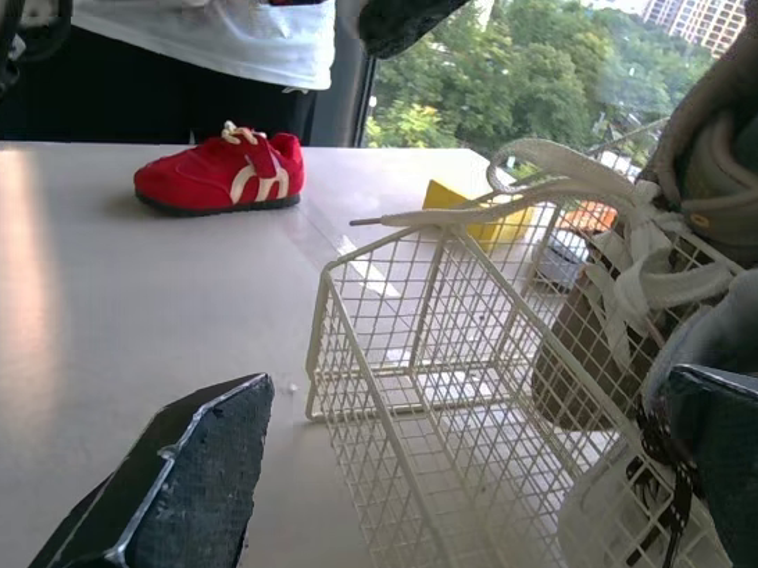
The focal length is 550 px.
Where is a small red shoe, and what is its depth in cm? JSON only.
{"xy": [239, 171], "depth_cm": 50.6}
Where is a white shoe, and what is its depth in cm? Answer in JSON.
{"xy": [607, 508], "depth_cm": 20.0}
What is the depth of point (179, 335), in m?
0.368
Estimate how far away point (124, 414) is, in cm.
30.6
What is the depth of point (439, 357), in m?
0.349
